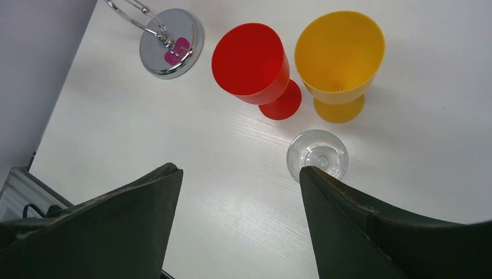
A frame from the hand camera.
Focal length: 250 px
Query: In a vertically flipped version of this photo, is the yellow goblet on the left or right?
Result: right
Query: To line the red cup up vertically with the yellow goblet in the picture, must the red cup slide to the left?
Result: no
